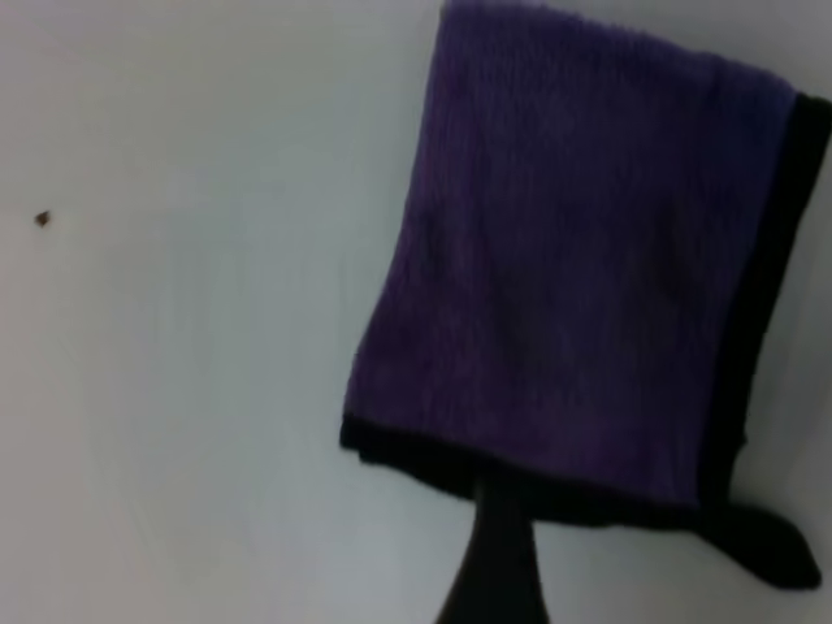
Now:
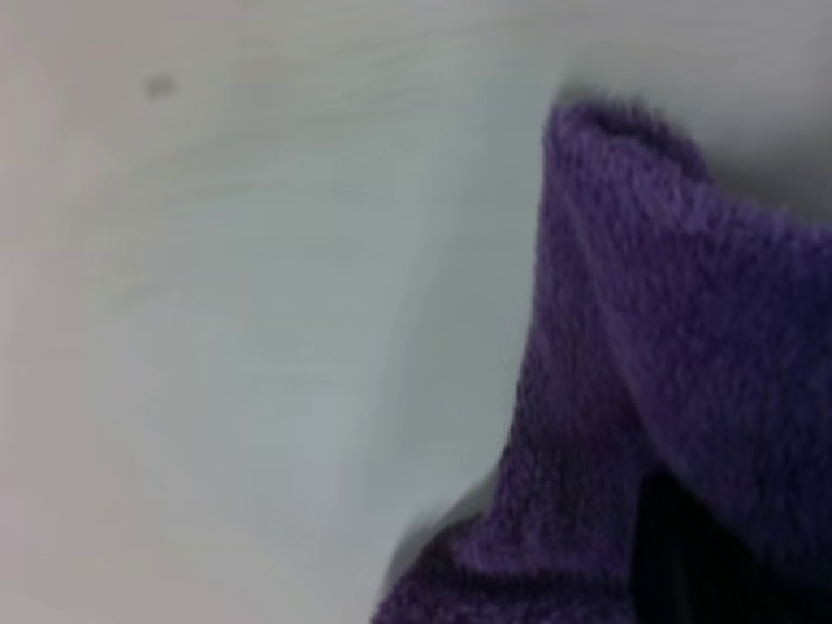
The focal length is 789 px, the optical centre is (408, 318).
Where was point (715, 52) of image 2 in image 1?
out of view
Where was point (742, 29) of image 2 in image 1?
out of view
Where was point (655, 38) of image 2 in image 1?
out of view
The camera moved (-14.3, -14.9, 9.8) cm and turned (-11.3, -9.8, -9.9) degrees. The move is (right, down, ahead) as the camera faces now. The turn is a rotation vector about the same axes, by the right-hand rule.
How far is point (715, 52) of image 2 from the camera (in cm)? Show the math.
Match in image 1: out of view, so can't triangulate
Depth by eye ≈ 10.7 cm
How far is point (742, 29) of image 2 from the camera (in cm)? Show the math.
Match in image 1: out of view, so can't triangulate
Depth by eye ≈ 10.6 cm
